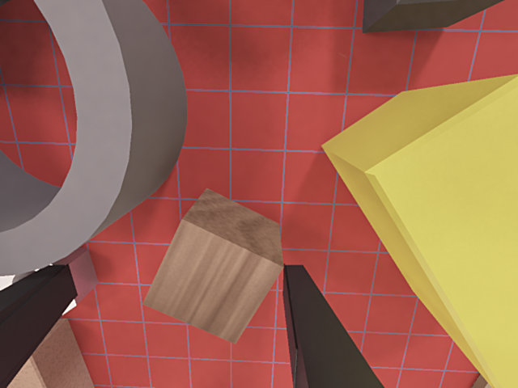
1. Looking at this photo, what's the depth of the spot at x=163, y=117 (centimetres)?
8.6 centimetres.
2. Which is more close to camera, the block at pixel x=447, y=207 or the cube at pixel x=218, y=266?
The block.
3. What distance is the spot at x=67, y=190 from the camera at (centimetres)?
7.2 centimetres.
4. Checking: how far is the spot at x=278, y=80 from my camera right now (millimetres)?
107 millimetres.
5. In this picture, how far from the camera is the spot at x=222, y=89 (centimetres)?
10.8 centimetres.
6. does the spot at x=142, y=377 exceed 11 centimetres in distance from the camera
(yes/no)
Yes.
